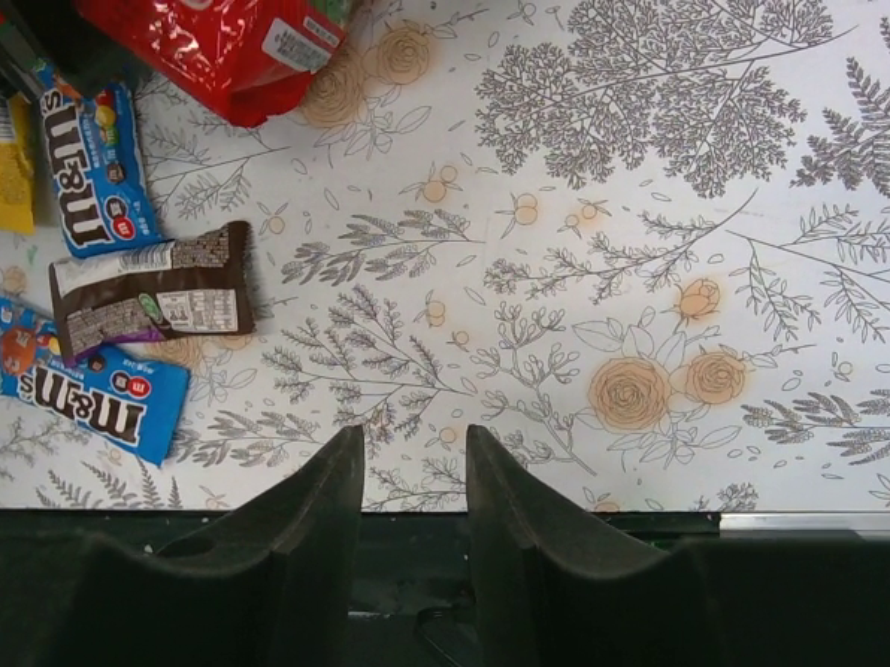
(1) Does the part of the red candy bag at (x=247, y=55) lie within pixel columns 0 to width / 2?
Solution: yes
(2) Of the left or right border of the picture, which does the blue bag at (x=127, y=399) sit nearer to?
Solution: left
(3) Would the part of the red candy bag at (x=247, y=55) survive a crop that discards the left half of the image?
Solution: no
